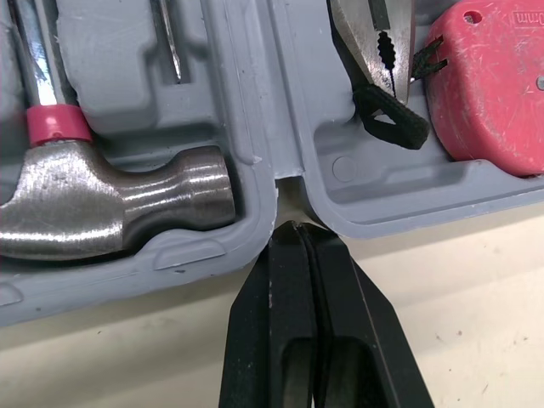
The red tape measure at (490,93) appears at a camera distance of 99 mm.
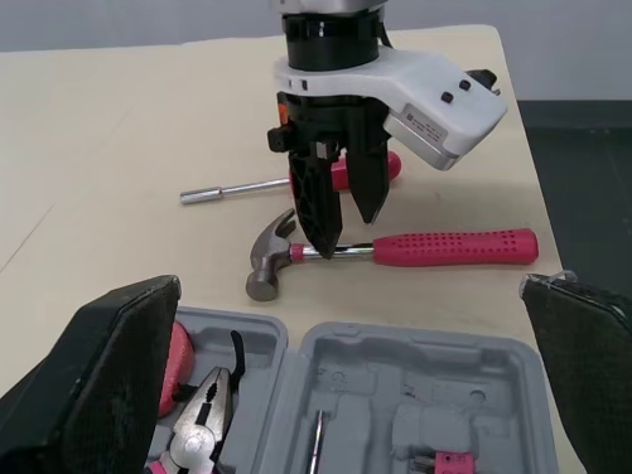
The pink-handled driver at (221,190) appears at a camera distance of 385 mm.
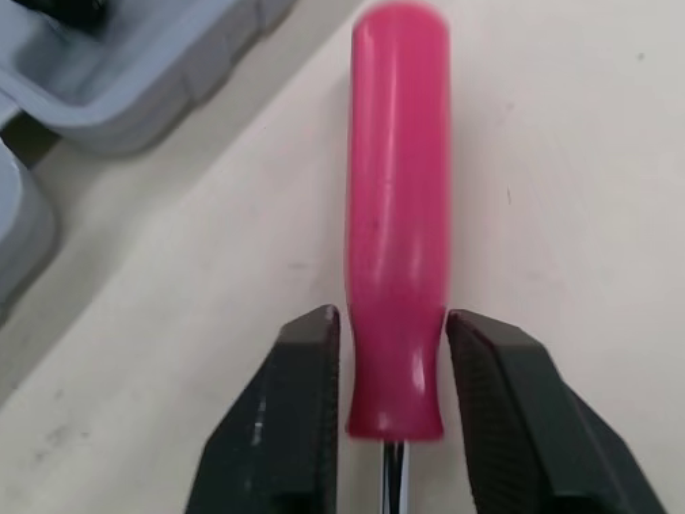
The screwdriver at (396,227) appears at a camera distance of 102 mm.
